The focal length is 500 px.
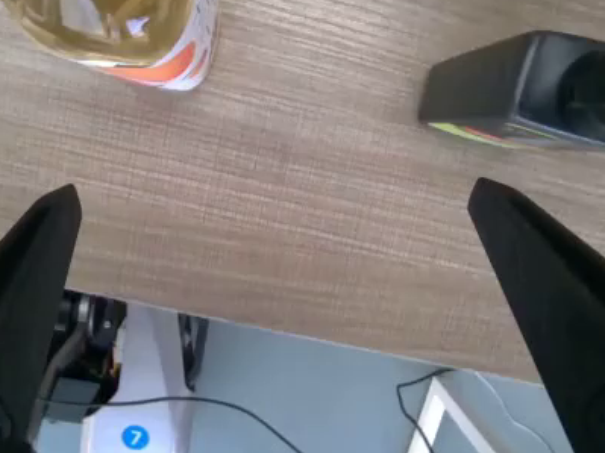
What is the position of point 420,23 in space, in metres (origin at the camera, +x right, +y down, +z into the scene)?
(0.065, -0.114, 0.288)

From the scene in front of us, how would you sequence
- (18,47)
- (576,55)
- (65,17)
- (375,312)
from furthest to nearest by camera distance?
(375,312)
(18,47)
(576,55)
(65,17)

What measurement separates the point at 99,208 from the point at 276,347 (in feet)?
2.878

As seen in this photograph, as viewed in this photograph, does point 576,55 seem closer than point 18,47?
Yes

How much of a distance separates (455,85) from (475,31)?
6.1cm

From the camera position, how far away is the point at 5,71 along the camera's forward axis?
259 mm

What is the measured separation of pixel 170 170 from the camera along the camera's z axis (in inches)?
11.11

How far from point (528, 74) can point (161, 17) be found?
136mm

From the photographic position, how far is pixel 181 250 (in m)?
0.292

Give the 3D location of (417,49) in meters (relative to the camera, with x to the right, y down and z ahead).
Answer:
(0.064, -0.100, 0.291)

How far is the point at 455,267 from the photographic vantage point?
1.046 feet

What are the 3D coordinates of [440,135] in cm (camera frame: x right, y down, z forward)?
(7.8, -5.3, 30.2)

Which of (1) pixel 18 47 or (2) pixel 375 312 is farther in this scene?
(2) pixel 375 312

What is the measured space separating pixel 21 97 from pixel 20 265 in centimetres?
21.8

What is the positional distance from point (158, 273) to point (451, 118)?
0.597 ft

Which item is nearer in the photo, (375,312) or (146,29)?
(146,29)

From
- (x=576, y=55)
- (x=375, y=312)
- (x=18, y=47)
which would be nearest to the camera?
(x=576, y=55)

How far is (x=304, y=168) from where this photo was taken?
0.962ft

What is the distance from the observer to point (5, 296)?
8.3 centimetres

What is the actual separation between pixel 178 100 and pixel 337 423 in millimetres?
1021

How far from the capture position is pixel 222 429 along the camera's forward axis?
111.6 cm

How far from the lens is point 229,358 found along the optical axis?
42.96 inches

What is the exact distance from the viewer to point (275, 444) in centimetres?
114.0
